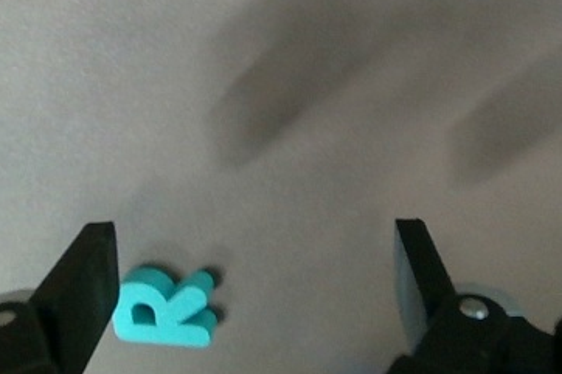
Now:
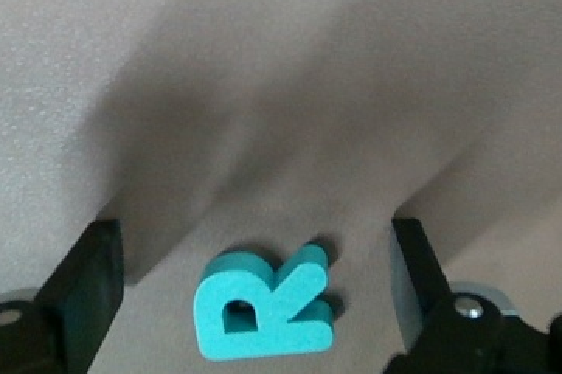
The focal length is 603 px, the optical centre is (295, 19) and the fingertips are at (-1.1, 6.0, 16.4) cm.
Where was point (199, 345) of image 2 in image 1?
[114, 329]
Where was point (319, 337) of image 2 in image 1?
[199, 336]
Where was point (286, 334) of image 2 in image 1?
[176, 331]
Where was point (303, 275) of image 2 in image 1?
[189, 294]
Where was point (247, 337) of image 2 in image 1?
[148, 329]
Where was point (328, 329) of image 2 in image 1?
[206, 333]
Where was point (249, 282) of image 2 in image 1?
[150, 293]
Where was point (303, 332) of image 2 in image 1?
[188, 332]
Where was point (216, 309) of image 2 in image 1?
[128, 307]
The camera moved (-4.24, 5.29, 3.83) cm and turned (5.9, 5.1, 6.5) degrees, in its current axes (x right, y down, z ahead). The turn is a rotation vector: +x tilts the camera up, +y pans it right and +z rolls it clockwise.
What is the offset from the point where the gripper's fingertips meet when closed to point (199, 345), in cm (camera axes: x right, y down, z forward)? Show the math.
Same point in image 1: (114, 329)
Lens distortion: small
Corrected for the turn = (114, 329) rotated by (-5.9, -5.1, -6.5) degrees = (84, 447)
Parallax in x = 84 − 199 = -115 px
Pixels from centre = 84 − 295 = -211 px
Depth = (focal length × move right − pixels from centre × move ahead) ÷ parallax = (603 × (-4.24) − (-211) × 3.83) ÷ (-115) = (-2556.72 − (-808.13)) ÷ (-115) = -1748.59 ÷ (-115) = 15.2 cm
Right of the camera = (x − centre x) × depth ÷ focal length = (199 − 295) × 15.2 ÷ 603 = -2.4 cm
Down from the camera = (y − centre y) × depth ÷ focal length = (345 − 19) × 15.2 ÷ 603 = 8.2 cm
Offset = (right, down, depth) − fingertips = (-2.4, 8.2, 15.2) − (-1.1, 6.0, 16.4) = (-1.3, 2.2, -1.2) cm
Between the fingers? no
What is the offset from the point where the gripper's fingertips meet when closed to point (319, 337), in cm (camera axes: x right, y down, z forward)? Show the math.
Same point in image 1: (199, 336)
Lens distortion: small
Corrected for the turn = (199, 336) rotated by (-5.9, -5.1, -6.5) degrees = (179, 439)
Parallax in x = 179 − 319 = -140 px
Pixels from centre = 179 − 295 = -116 px
Depth = (focal length × move right − pixels from centre × move ahead) ÷ parallax = (603 × (-4.24) − (-116) × 3.83) ÷ (-140) = (-2556.72 − (-444.28)) ÷ (-140) = -2112.44 ÷ (-140) = 15.1 cm
Right of the camera = (x − centre x) × depth ÷ focal length = (319 − 295) × 15.1 ÷ 603 = 0.6 cm
Down from the camera = (y − centre y) × depth ÷ focal length = (337 − 19) × 15.1 ÷ 603 = 8.0 cm
Offset = (right, down, depth) − fingertips = (0.6, 8.0, 15.1) − (-1.1, 6.0, 16.4) = (1.7, 2.0, -1.3) cm
Between the fingers? no
